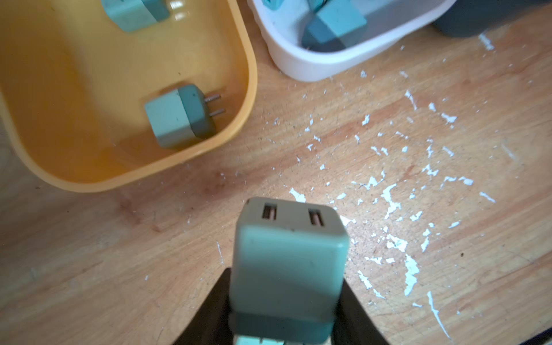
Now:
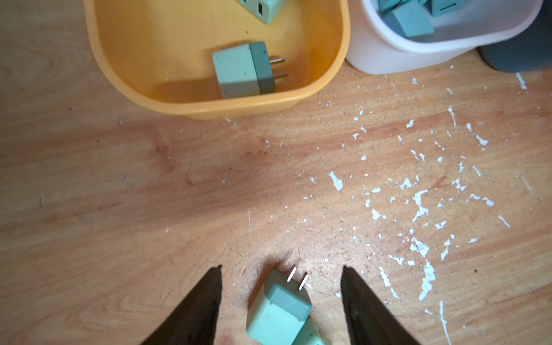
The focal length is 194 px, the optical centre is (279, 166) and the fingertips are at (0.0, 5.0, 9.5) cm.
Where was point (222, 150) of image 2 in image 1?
[181, 193]
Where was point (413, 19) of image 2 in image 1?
[340, 15]
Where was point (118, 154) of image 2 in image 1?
[88, 218]
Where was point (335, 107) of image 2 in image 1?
[283, 123]
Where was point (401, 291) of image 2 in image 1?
[384, 289]
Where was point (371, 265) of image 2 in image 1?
[348, 270]
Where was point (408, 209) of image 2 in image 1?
[378, 208]
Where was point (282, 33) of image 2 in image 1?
[214, 68]
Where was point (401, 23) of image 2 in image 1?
[328, 24]
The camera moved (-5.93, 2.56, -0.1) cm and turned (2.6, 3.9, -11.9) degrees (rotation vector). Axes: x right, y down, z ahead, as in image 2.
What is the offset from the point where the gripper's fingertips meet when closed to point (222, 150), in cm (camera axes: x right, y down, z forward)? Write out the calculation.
Same point in image 1: (181, 193)
Lens distortion: small
Corrected for the turn = (181, 193) rotated by (-2.6, -3.9, 11.9) degrees = (159, 180)
Parallax in x = 159 - 222 = -63 px
Pixels from centre = 159 - 279 = -120 px
Depth = (focal length × move right - pixels from centre × move ahead) / parallax = (194 × (-5.93) - (-120) × (-0.1)) / (-63) = (-1150.42 - 12) / (-63) = -1162.42 / (-63) = 18.5 cm
Right of the camera ≈ -5.3 cm
Down from the camera ≈ -1.4 cm
From the fingertips = (right, down, depth) - fingertips = (-5.3, -1.4, 18.5) - (0.0, 5.0, 9.5) = (-5.3, -6.4, 9.0) cm
Between the fingers? no
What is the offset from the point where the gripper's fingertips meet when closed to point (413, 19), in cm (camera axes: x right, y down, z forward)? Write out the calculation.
Same point in image 1: (340, 15)
Lens distortion: small
Corrected for the turn = (340, 15) rotated by (-2.6, -3.9, 11.9) degrees = (351, 45)
Parallax in x = 351 - 413 = -62 px
Pixels from centre = 351 - 279 = 72 px
Depth = (focal length × move right - pixels from centre × move ahead) / parallax = (194 × (-5.93) - 72 × (-0.1)) / (-62) = (-1150.42 - (-7.2)) / (-62) = -1143.22 / (-62) = 18.4 cm
Right of the camera ≈ 12.8 cm
Down from the camera ≈ -13.2 cm
From the fingertips = (right, down, depth) - fingertips = (12.8, -13.2, 18.4) - (0.0, 5.0, 9.5) = (12.8, -18.2, 8.9) cm
Between the fingers? no
